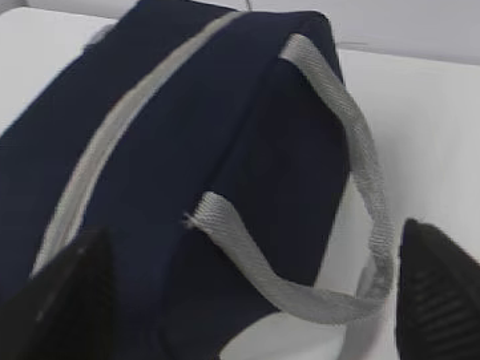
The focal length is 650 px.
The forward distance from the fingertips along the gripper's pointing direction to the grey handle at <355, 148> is twenty-three centimetres.
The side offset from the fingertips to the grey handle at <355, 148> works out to six centimetres right.
